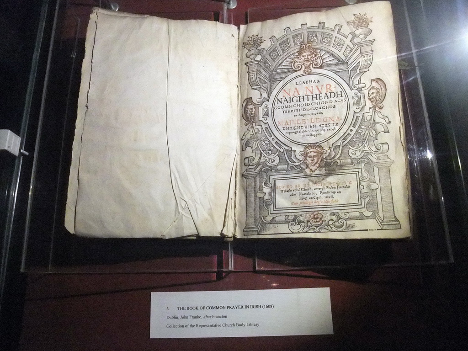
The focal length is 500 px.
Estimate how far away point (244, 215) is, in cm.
58.2
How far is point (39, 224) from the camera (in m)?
0.616
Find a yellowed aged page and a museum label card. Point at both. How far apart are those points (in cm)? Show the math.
Yellowed aged page: at (155, 129), depth ~ 59.6 cm
Museum label card: at (241, 313), depth ~ 57.8 cm
Gap in the image plane ~ 23.8 cm
Depth gap = 59.6 - 57.8 = 1.8 cm
Total distance = sqrt(gap in the image plane**2 + depth gap**2) = sqrt(23.8**2 + 1.8**2) = 23.9 cm
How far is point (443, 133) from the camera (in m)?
0.593
